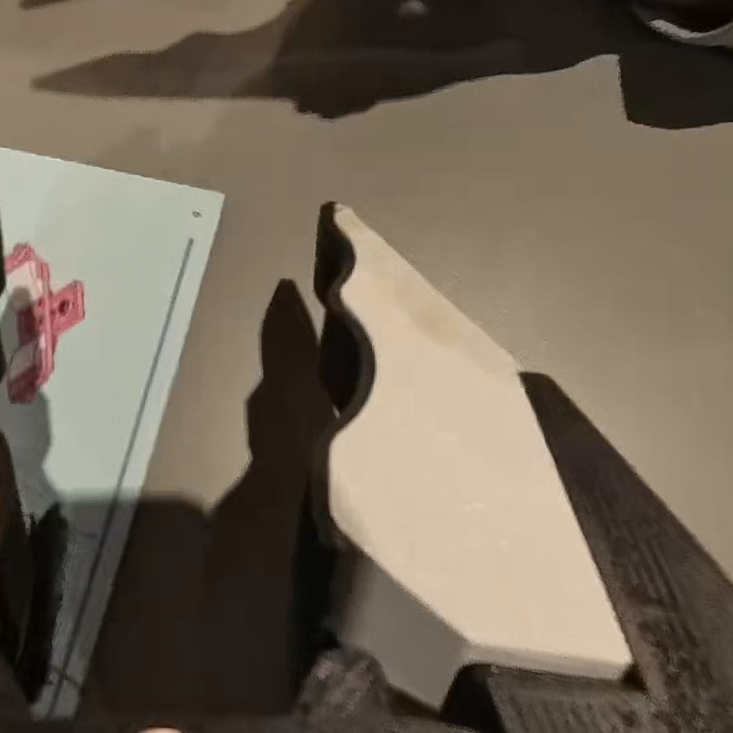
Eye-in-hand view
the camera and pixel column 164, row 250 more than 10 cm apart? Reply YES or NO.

YES.

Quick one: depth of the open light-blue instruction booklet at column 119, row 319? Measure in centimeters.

18.3 cm.

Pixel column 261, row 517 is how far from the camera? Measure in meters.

0.181 m.

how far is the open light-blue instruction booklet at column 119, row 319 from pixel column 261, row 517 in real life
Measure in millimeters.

63 mm.

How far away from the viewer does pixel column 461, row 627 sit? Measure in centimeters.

7.1 cm.

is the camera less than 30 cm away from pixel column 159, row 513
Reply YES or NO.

YES.

